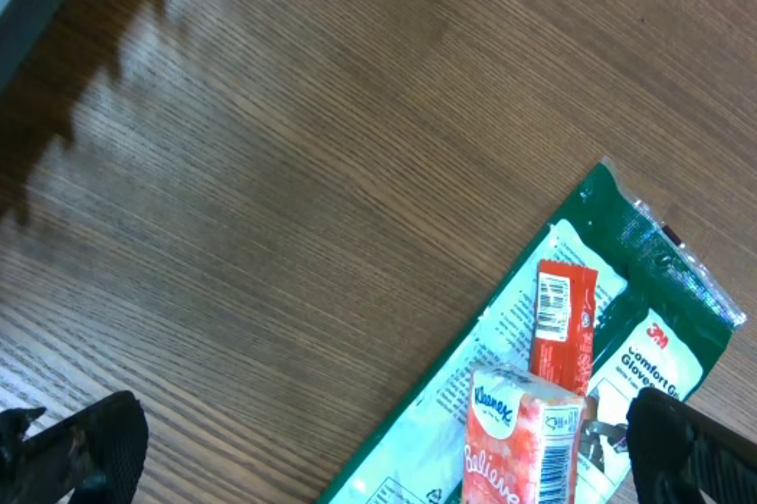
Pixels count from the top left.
Q: Of the two upright gridlines in a rule-of-thirds overlay, which one, right or left, is more distant from the package at pixel (524, 411)?
[1] right
[2] left
A: [2] left
Q: Sharing only one half of the picture, left or right, which half would mostly leave out the red packet at pixel (566, 303)?
[1] right
[2] left
A: [2] left
Q: If an object sitting exactly at the photo's centre swapped places with the red packet at pixel (566, 303), which way would the red packet at pixel (566, 303) move, right or left?
[1] right
[2] left
A: [2] left
